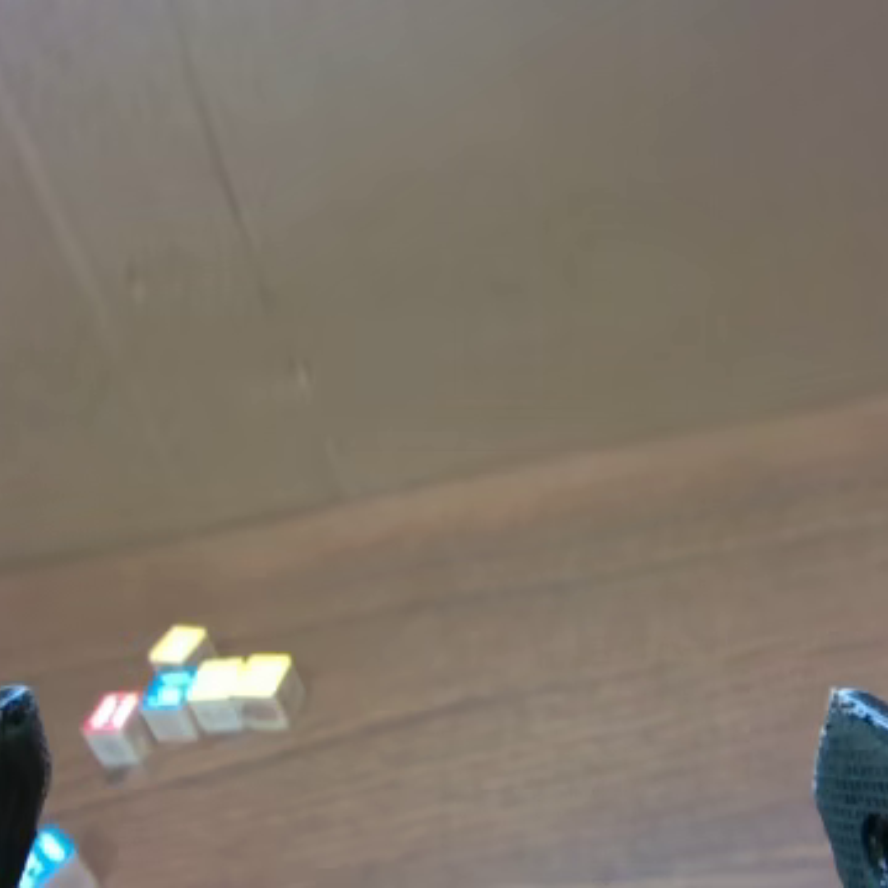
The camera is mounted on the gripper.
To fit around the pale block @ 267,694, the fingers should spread 4 centimeters.
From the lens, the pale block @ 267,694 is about 47 centimeters away.
